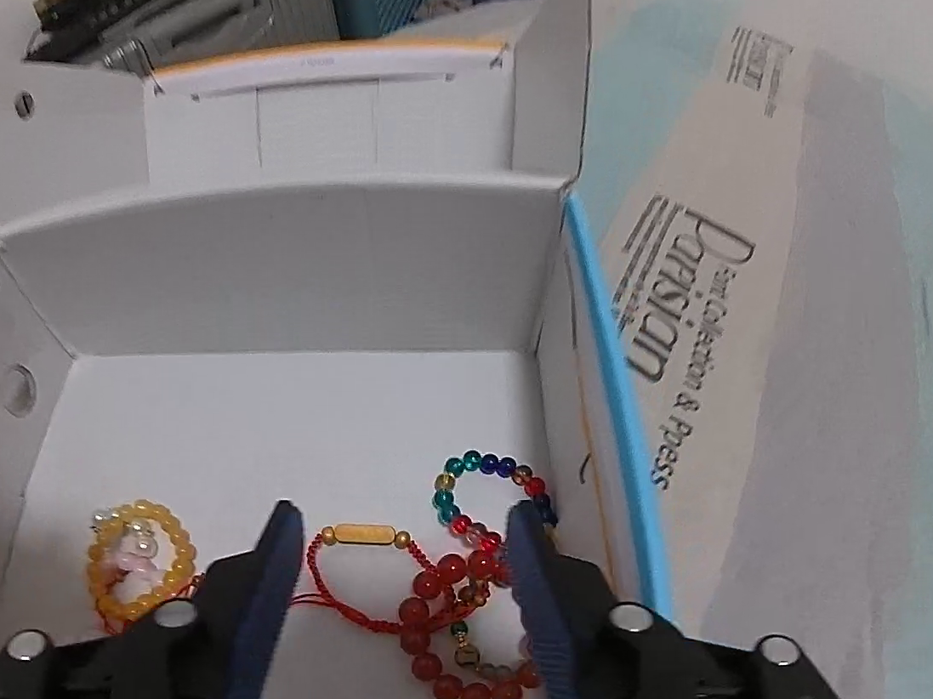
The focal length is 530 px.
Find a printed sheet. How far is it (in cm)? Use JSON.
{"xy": [695, 309], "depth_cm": 32.9}
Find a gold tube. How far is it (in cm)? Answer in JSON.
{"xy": [367, 537], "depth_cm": 24.7}
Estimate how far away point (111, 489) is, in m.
0.275
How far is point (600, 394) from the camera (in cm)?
17.6
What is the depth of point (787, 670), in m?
0.056
